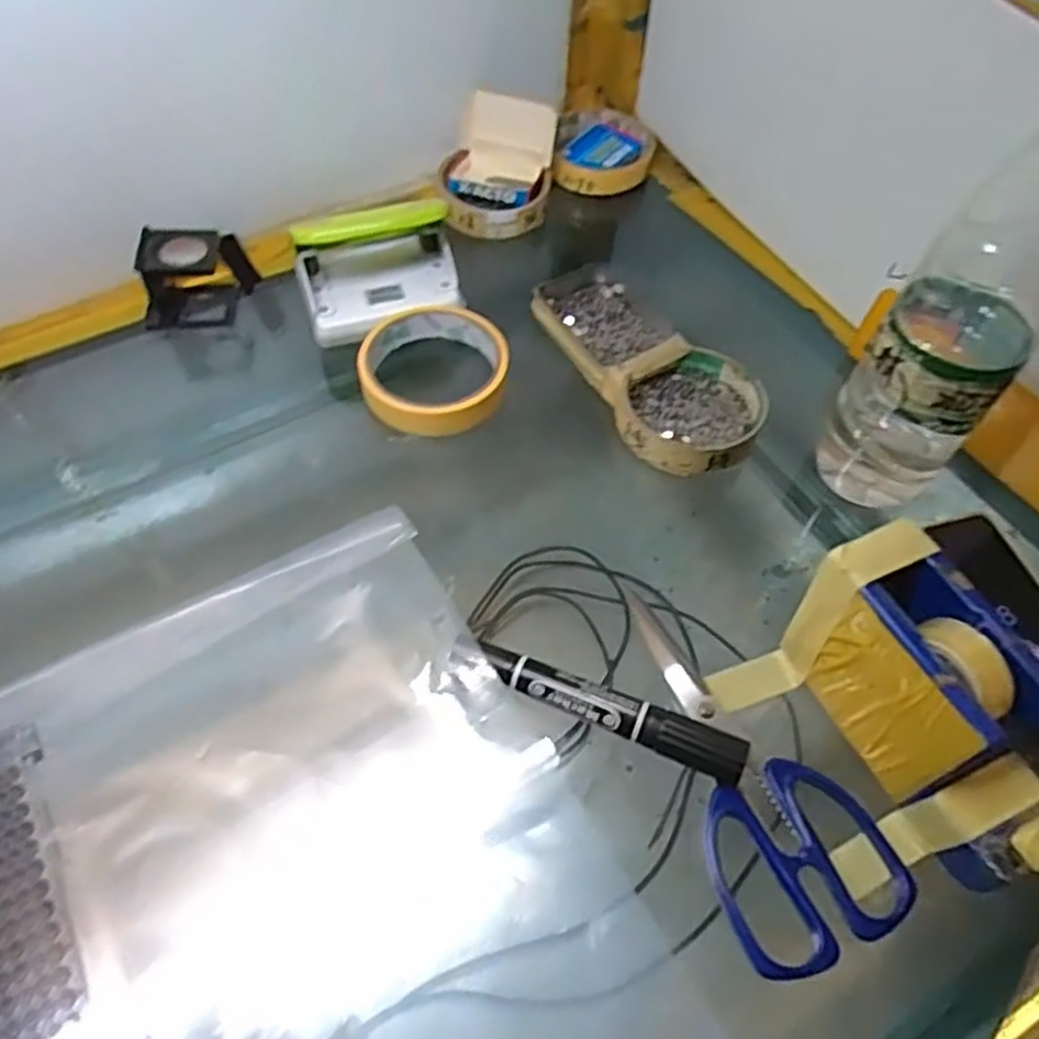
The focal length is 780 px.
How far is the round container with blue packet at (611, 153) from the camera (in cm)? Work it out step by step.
Opposite edges: (555, 152), (655, 152)
Physical size across the line of sight ≈ 7.8 cm
Apparent size = 655 - 555 = 100 px
Distance = focal length · physical size / apparent size = 780 · 7.8 / 100 = 60.8 cm
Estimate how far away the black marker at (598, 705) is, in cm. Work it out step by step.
Opposite edges: (480, 650), (746, 763)
Physical size across the line of sight ≈ 13.2 cm
Apparent size = √((746 - 480)² + (763 - 650)²) = 289 px
Distance = focal length · physical size / apparent size = 780 · 13.2 / 289 = 35.6 cm
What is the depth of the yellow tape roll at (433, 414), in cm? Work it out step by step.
Opposite edges: (356, 369), (509, 369)
Physical size across the line of sight ≈ 9.4 cm
Apparent size = 509 - 356 = 153 px
Distance = focal length · physical size / apparent size = 780 · 9.4 / 153 = 47.9 cm
